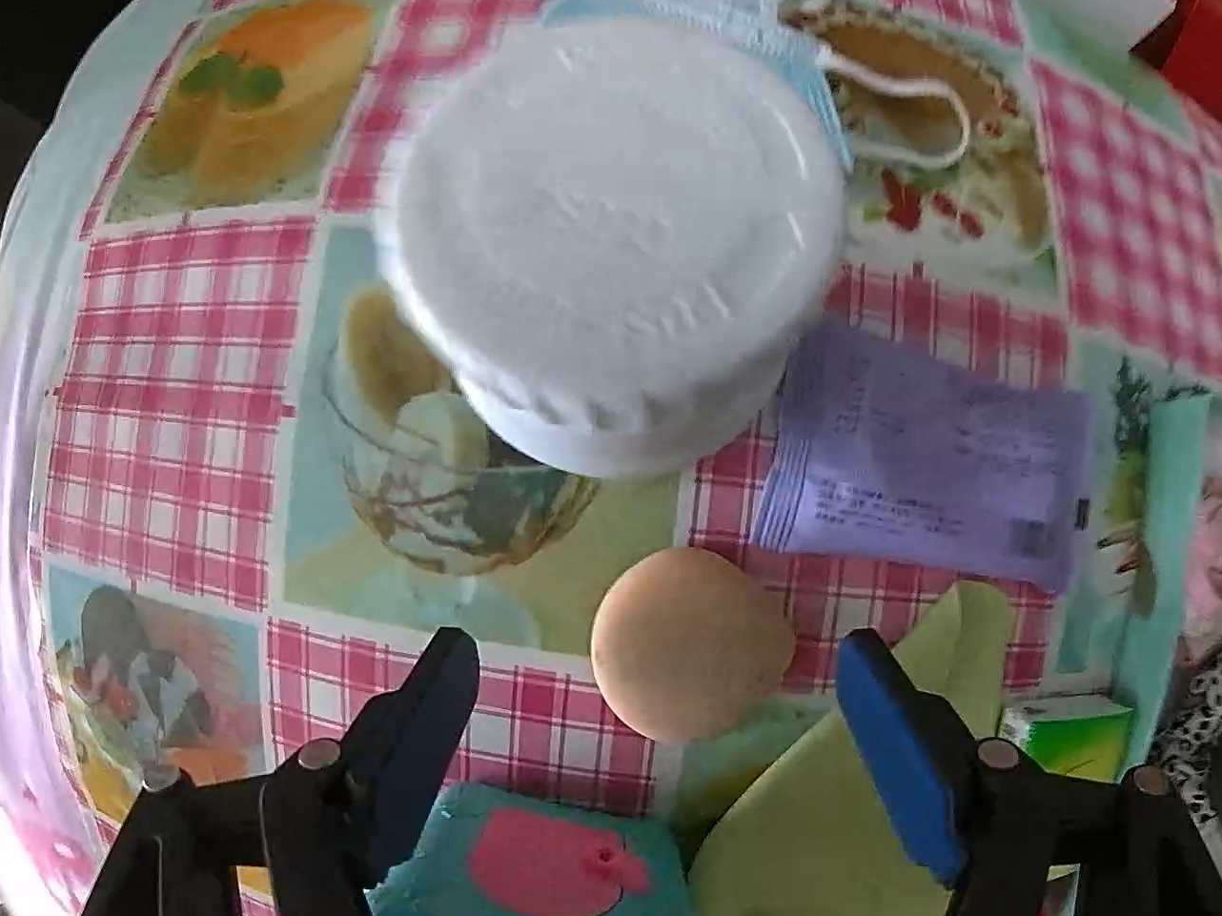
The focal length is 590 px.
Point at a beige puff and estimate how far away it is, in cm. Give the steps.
Pixel: (689, 640)
Edges: (613, 709), (755, 582)
Size in the image = sqrt((755 - 613)**2 + (709 - 582)**2) = 191 px
True size ~ 4.8 cm
Distance from the camera = focal length * true size / size in the image = 590 * 4.8 / 191 = 14.8 cm
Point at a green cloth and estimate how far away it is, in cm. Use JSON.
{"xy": [805, 889], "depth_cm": 15.0}
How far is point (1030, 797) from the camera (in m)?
0.061
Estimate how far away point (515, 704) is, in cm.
15.1
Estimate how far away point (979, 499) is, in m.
0.142
